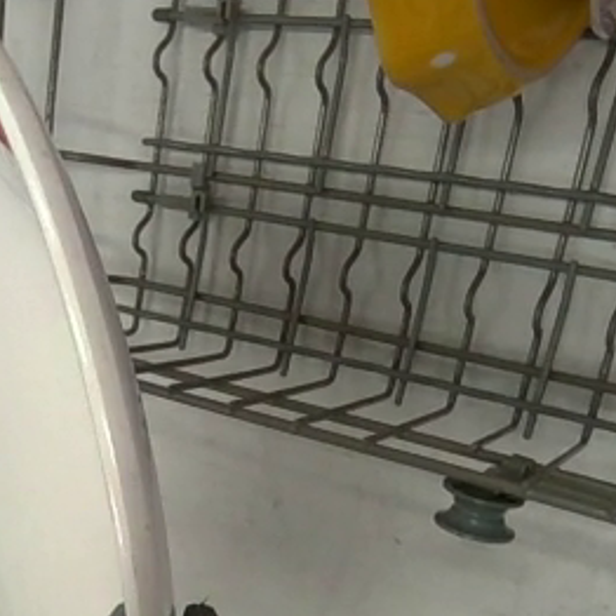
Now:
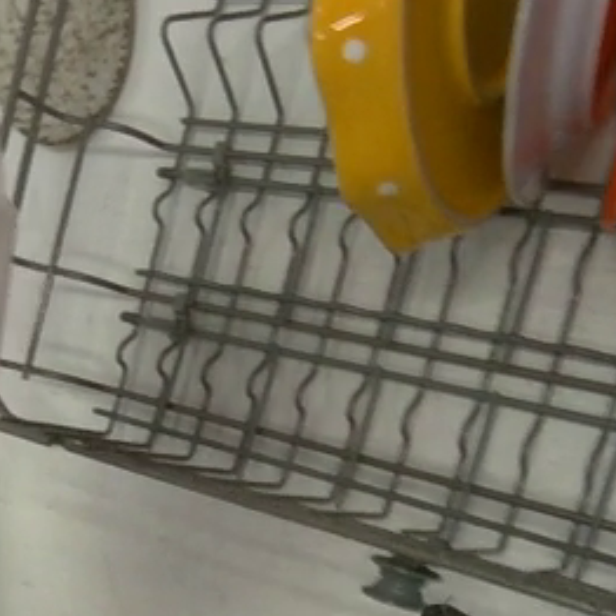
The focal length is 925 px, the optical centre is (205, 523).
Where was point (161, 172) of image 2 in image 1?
[156, 15]
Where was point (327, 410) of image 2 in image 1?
[378, 291]
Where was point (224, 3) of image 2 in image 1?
out of view
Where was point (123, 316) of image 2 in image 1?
[134, 195]
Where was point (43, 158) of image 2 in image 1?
[18, 6]
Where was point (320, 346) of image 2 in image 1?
[364, 217]
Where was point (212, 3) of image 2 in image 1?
out of view
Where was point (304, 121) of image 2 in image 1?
out of view
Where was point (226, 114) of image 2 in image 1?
out of view
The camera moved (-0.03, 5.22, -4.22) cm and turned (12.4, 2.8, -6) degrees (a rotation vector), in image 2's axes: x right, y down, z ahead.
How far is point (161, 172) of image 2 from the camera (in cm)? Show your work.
Match in image 1: (156, 15)
Lens distortion: too large to triangulate
Depth ≈ 51.8 cm
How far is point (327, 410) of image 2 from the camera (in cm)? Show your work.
Match in image 1: (378, 291)
Lens distortion: small
Corrected for the turn = (378, 291) rotated by (-12.4, -2.8, 6) degrees = (340, 513)
Parallax in y = 513 − 410 = 103 px
Pixels from centre = 513 − 523 = -10 px
Depth = (focal length × move down − pixels from centre × move ahead) / parallax = (925 × 5.22 − (-10) × (-4.22)) / 103 = (4828.5 − 42.2) / 103 = 4786.3 / 103 = 46.5 cm
